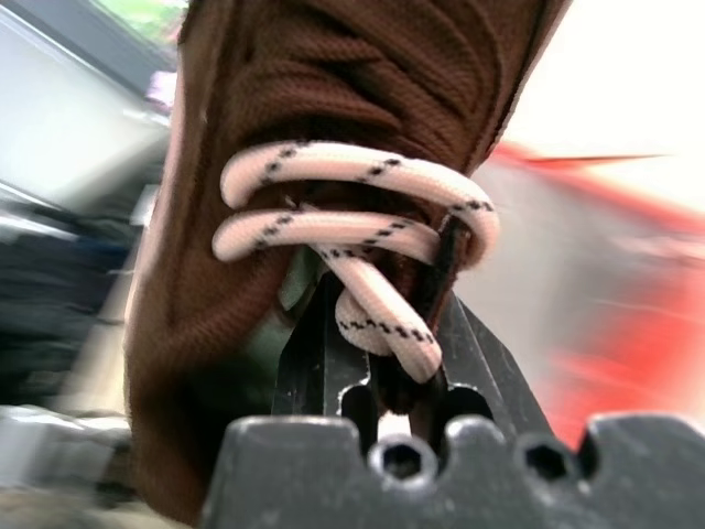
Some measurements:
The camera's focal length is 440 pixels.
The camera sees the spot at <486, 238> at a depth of 6 cm.
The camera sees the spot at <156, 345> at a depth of 7 cm.
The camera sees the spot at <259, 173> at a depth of 6 cm.
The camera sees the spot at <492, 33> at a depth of 6 cm.
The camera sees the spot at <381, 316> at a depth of 6 cm.
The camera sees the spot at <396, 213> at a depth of 6 cm.
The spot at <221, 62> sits 7 cm from the camera.
